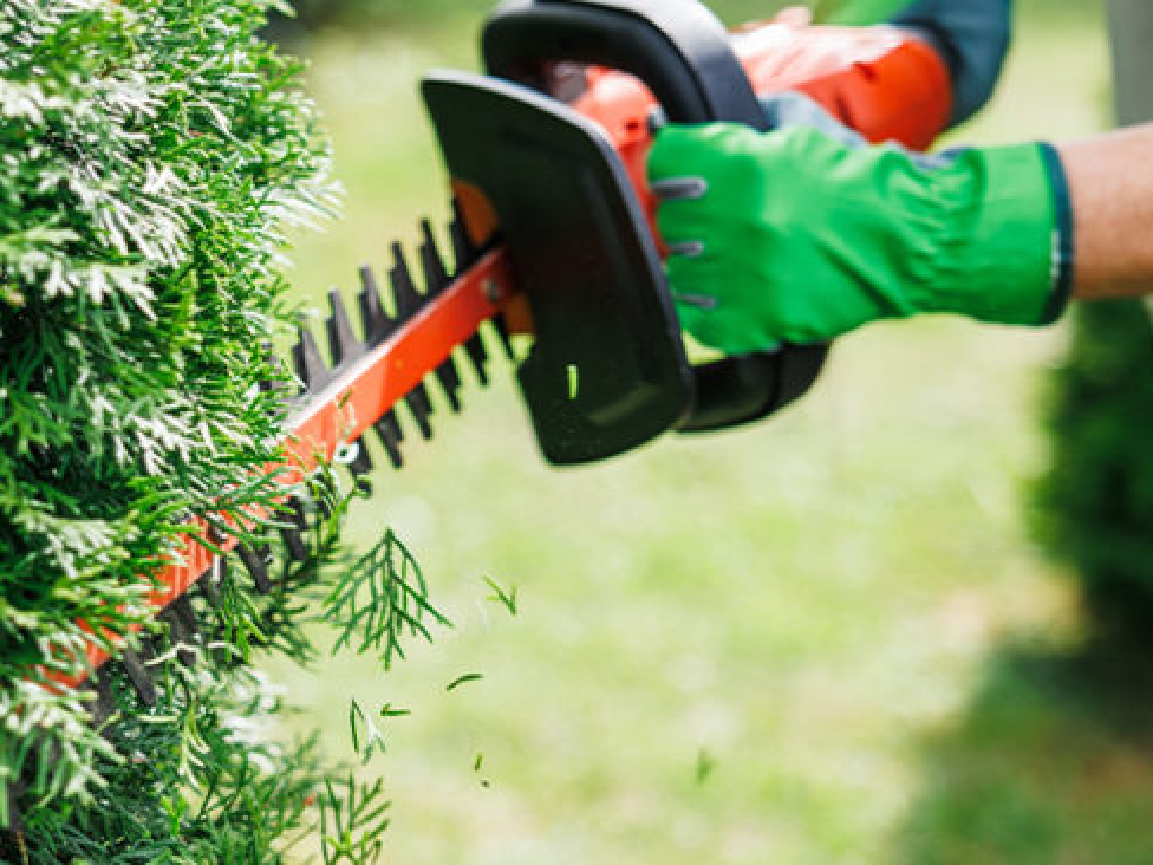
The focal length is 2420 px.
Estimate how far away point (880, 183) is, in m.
1.065
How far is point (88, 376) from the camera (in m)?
0.738
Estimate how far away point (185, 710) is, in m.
0.795
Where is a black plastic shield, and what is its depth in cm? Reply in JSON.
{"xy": [568, 268], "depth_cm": 100.1}
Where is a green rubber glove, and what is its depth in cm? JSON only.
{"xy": [854, 230], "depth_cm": 106.4}
